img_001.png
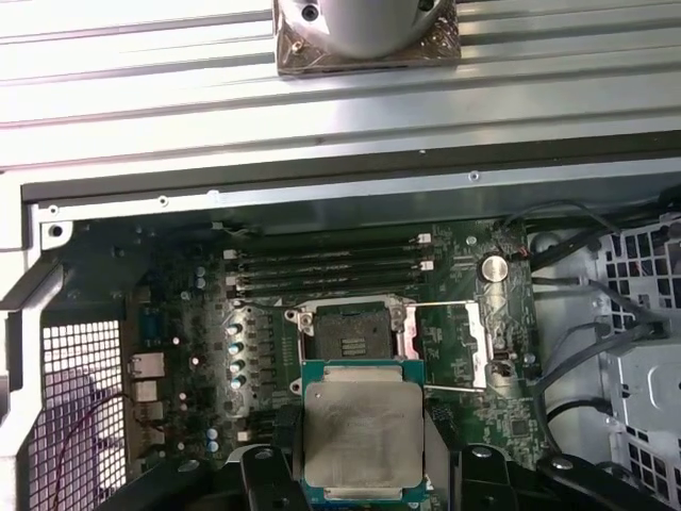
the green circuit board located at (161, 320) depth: 33.0 cm
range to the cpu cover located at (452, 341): 32.6 cm
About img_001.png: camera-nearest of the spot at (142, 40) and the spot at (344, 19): the spot at (344, 19)
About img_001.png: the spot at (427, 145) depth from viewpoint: 35.8 cm
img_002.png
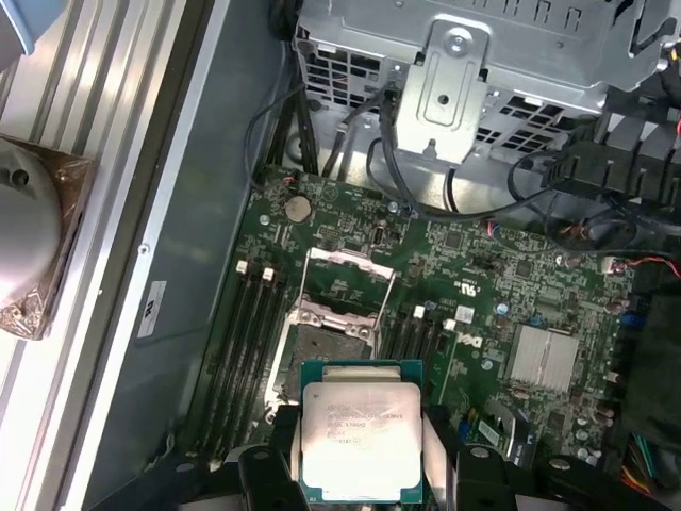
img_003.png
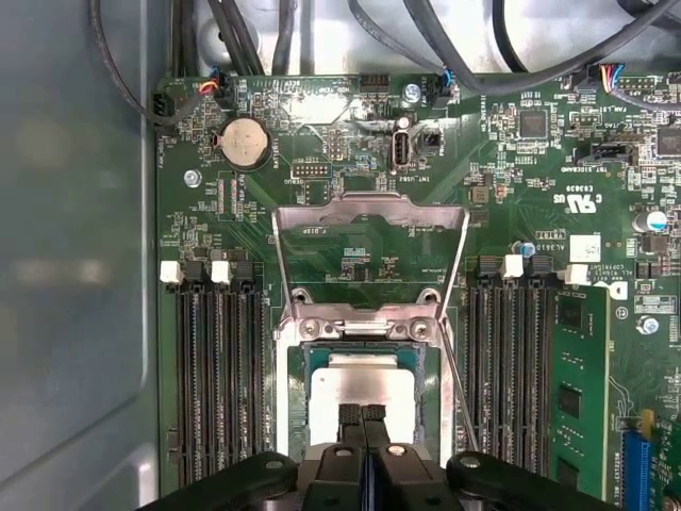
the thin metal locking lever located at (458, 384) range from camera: 17.9 cm
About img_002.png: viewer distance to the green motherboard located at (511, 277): 32.6 cm
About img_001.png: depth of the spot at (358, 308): 32.8 cm
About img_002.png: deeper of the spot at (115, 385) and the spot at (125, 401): the spot at (125, 401)
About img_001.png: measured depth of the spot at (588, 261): 34.6 cm
